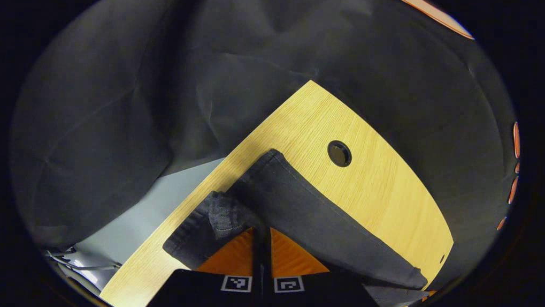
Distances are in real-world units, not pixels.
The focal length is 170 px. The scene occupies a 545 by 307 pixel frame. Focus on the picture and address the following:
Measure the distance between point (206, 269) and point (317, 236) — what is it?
0.607 feet

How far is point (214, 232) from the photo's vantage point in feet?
0.556

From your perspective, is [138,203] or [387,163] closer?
[387,163]

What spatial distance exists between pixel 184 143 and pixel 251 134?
23.81 inches

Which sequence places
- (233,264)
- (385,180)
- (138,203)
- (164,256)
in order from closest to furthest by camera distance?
(233,264) → (164,256) → (385,180) → (138,203)

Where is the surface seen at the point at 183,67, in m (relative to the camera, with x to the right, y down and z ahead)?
(-0.251, -0.285, 0.386)

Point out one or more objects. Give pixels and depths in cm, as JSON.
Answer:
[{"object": "jeans", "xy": [294, 212], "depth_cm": 21.9}]

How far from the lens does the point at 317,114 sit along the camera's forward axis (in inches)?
12.41

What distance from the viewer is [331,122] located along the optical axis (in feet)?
1.037

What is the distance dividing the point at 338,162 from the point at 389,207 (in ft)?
0.544

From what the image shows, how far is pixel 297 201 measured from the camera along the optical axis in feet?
0.744

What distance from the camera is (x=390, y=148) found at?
1.132 feet

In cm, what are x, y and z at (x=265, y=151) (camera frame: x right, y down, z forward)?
(-1.0, -0.3, 24.9)

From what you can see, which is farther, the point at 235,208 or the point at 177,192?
the point at 177,192

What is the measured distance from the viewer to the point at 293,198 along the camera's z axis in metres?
0.227

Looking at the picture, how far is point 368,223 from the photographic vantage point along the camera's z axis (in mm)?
248

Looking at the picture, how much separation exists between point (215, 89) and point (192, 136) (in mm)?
311

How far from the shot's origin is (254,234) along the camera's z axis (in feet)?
0.419
